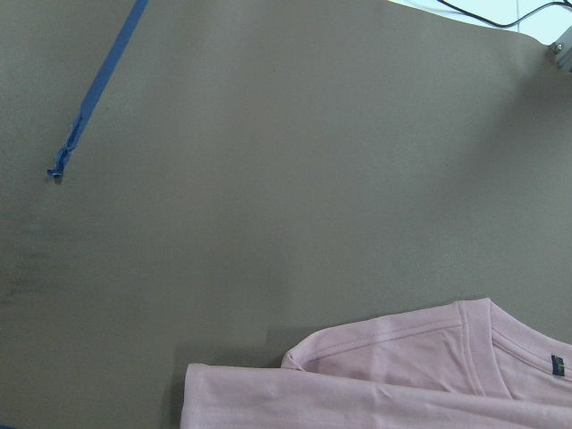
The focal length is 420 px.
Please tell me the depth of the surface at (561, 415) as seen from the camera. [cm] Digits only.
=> 26.2
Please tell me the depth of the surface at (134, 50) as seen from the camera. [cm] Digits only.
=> 32.5
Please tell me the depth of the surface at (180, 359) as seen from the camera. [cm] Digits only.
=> 24.6
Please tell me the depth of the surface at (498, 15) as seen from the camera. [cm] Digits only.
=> 56.0
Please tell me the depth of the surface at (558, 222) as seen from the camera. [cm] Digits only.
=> 31.8
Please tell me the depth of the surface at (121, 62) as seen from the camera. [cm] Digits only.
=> 31.9
